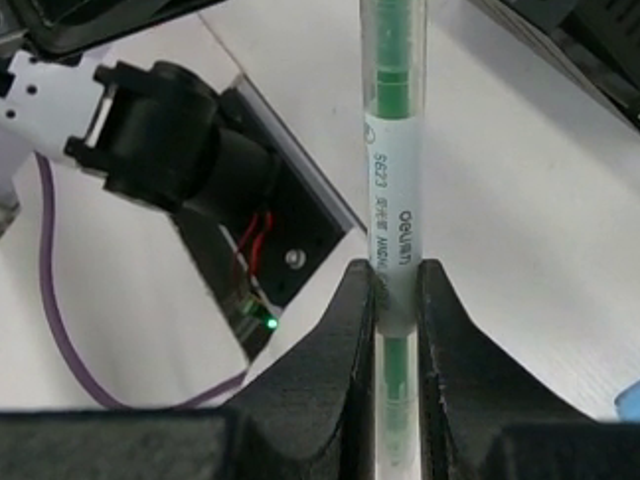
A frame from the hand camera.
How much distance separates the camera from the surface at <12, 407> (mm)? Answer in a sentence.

The image puts the surface at <12, 407> at a depth of 728 mm.

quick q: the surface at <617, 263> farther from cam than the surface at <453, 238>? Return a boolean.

False

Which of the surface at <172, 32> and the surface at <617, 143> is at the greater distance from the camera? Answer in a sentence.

When the surface at <172, 32> and the surface at <617, 143> are compared by camera distance, the farther is the surface at <172, 32>.

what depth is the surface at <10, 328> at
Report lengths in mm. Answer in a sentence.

The image puts the surface at <10, 328> at a depth of 769 mm.

